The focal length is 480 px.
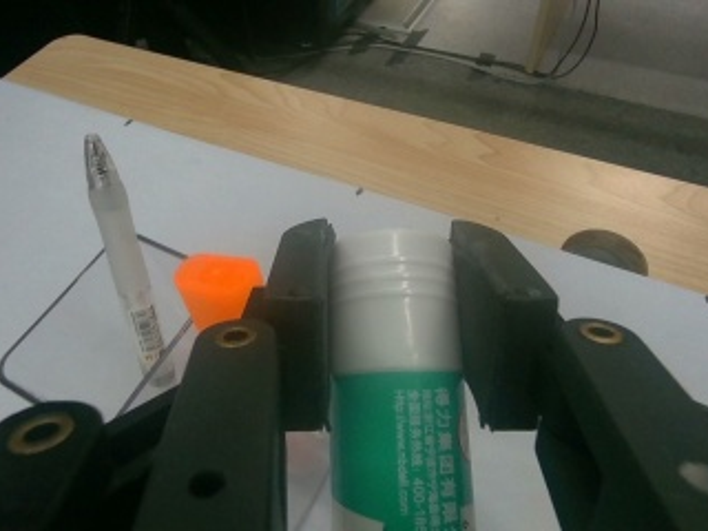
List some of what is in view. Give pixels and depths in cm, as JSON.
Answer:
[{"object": "glue stick", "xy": [397, 332], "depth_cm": 9.0}]

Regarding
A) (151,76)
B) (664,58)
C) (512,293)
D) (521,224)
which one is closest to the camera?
(512,293)

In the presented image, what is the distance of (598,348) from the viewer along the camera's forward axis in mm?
70

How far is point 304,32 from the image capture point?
150.6 cm

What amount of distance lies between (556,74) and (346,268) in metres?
1.591

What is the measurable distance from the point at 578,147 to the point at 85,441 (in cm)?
139.9

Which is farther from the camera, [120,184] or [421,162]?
[421,162]

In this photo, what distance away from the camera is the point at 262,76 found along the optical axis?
1.528 meters

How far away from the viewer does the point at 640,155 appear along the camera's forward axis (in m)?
1.231

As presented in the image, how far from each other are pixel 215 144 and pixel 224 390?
34.8 cm

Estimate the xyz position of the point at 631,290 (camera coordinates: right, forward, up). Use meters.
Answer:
(0.148, 0.255, -0.014)

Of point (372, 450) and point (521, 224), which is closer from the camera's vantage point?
point (372, 450)

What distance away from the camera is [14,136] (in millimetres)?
374

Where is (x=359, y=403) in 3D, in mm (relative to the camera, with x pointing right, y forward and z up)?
(1, 87, -25)

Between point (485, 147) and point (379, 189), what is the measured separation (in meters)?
0.087

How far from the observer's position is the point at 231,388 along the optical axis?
0.207ft

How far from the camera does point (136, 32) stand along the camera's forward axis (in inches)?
54.54

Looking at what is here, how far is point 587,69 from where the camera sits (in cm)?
144.6
